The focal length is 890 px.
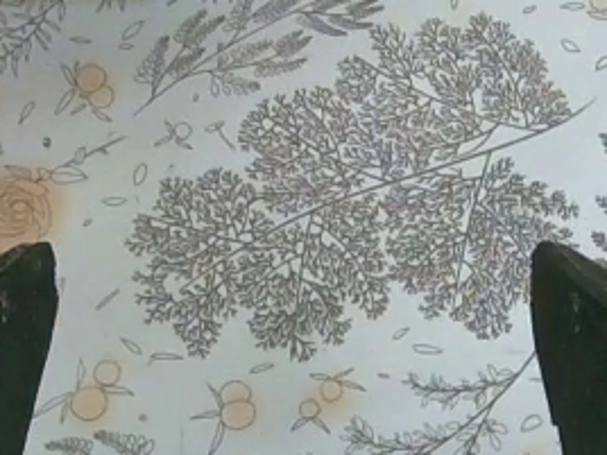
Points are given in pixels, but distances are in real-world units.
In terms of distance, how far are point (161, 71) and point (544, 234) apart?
13.7cm

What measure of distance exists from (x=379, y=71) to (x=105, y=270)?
0.366 feet

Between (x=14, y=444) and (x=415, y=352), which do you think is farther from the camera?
(x=415, y=352)

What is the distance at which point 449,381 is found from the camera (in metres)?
0.285

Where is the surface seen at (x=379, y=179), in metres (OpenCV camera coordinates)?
(0.025, -0.016, 0.292)

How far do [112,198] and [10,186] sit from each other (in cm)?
3.5

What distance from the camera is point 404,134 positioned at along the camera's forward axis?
293mm

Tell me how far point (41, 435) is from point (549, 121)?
0.631ft

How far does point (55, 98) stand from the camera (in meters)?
0.298

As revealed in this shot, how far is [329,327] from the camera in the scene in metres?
0.288

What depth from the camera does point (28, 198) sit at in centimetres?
29.4

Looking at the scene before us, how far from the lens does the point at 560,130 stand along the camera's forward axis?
29.2cm

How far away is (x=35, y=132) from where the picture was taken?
29.7cm

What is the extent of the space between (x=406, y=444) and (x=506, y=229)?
0.075m

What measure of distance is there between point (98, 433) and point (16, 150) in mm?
96

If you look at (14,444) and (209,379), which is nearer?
(14,444)

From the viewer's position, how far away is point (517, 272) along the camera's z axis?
0.288 m

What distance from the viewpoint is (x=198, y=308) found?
289 millimetres

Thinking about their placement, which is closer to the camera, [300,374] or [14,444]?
[14,444]

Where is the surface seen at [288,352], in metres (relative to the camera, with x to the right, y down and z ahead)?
(-0.005, 0.039, 0.287)

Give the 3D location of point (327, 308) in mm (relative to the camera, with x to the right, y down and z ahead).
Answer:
(8, 26, 288)
